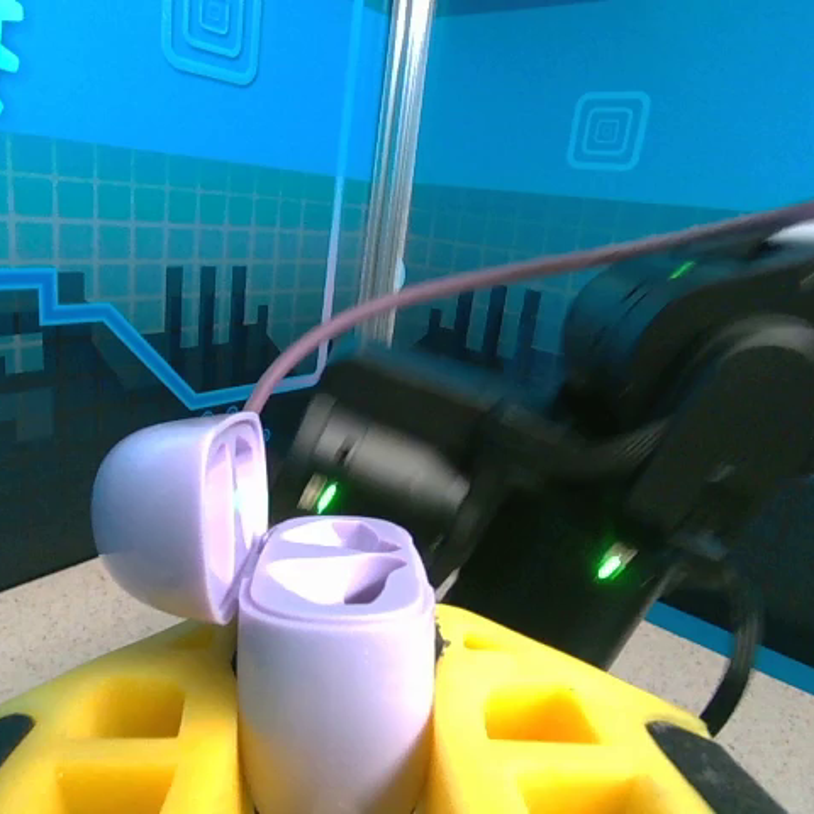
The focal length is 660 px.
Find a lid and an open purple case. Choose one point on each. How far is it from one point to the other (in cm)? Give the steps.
Lid: at (178, 518), depth: about 6.4 cm
Open purple case: at (336, 653), depth: about 5.7 cm
Difference across the image: about 1.8 cm
Depth difference = 6.4 - 5.7 = 0.7 cm
Total distance = sqrt(difference across the image^2 + depth difference^2) = sqrt(1.8^2 + 0.7^2) = 1.9 cm
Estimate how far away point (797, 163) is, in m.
0.576
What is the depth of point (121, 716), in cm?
6.8
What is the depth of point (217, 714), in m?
0.063
